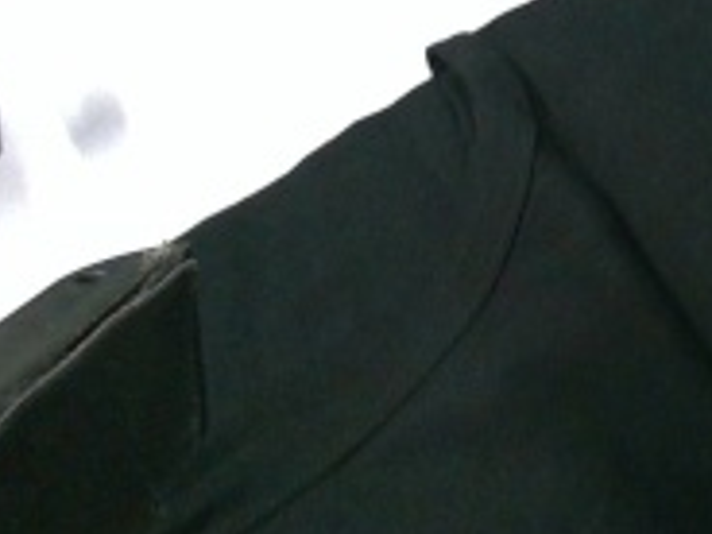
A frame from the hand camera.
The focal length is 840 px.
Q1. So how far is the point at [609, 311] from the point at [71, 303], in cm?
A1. 15.4 centimeters.

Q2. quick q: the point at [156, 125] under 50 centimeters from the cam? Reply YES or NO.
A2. YES.

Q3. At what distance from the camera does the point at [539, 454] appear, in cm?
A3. 19.8 centimeters.

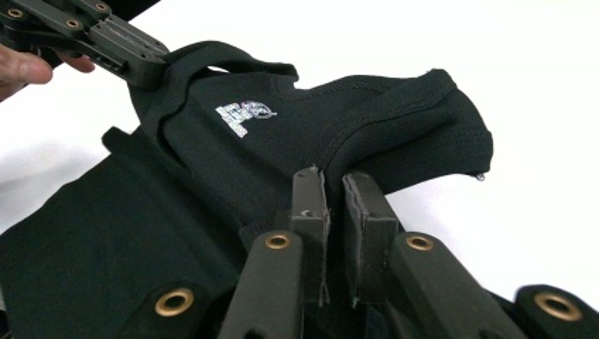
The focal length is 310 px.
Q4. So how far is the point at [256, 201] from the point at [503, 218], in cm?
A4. 16.9 centimeters.

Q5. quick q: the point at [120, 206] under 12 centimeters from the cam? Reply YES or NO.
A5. NO.

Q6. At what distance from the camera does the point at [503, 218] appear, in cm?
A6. 19.3 centimeters.

